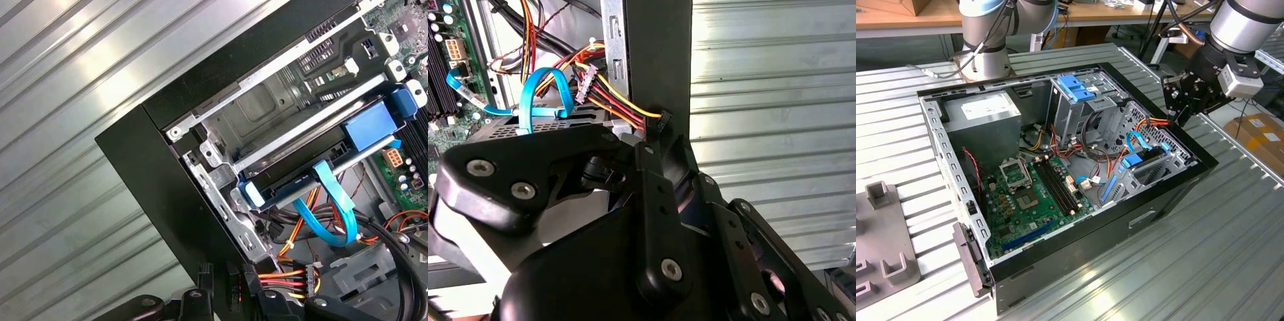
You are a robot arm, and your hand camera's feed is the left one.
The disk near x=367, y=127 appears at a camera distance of 6.8 inches.
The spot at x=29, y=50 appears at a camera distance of 13.0 inches.
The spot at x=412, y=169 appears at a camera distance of 11.9 inches.
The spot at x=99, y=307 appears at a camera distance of 14.7 inches.
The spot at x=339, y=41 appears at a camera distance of 7.8 inches.
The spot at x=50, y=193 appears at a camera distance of 14.0 inches.
